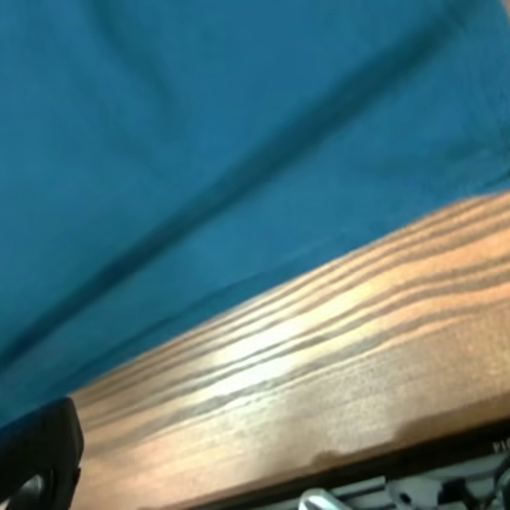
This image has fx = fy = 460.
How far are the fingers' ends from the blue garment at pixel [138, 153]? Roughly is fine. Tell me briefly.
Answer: roughly 0.20 meters
